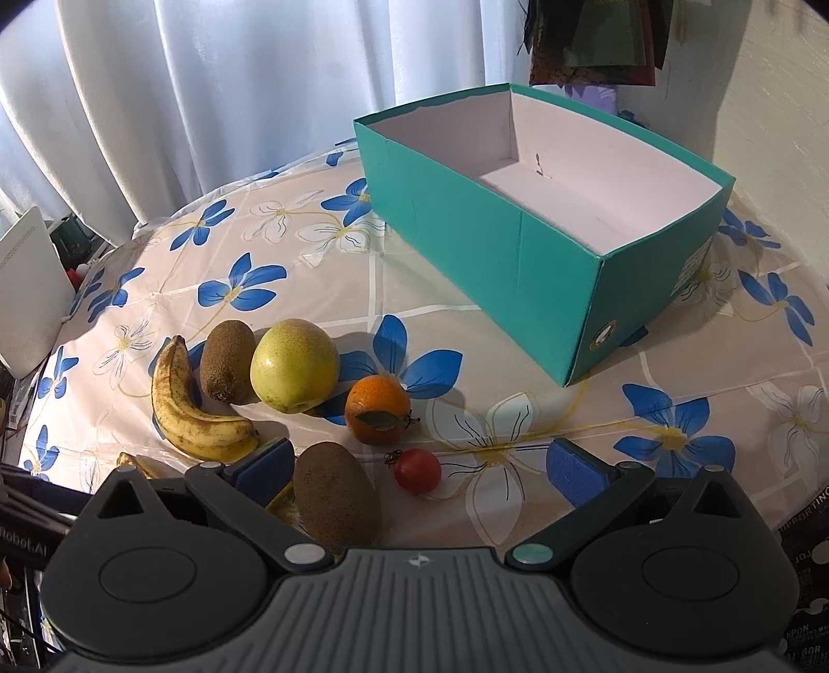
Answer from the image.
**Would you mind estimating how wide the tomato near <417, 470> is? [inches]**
1.1 inches

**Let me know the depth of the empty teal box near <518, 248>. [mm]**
217 millimeters

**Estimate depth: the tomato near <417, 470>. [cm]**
20.8 centimeters

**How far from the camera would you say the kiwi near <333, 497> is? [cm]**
18.9 centimeters

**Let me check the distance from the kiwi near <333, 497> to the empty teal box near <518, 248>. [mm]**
174 millimeters

